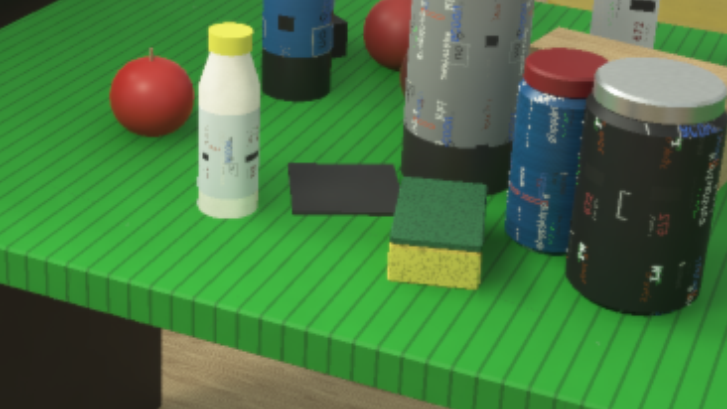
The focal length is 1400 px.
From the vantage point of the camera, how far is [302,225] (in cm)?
98.2

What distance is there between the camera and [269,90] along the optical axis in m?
1.187

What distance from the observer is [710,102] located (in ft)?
2.746

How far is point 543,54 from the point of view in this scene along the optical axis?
93.7 cm

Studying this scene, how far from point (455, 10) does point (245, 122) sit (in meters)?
0.166

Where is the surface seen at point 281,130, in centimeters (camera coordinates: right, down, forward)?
(-6.6, -6.0, 112.8)

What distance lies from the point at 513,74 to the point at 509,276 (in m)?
0.159

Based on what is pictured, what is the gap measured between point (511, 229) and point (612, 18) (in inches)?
10.82

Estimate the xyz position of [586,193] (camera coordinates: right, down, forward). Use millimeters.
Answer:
(139, -7, 880)

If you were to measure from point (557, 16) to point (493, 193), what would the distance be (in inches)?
16.96

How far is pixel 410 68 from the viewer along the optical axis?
102.5 centimetres

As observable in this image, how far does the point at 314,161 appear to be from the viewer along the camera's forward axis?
3.534 feet

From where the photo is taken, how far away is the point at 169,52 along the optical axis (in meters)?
1.271

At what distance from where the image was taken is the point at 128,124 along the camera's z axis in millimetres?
1079

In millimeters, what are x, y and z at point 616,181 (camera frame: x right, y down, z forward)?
(154, -14, 857)

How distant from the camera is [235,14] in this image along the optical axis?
137.4 centimetres
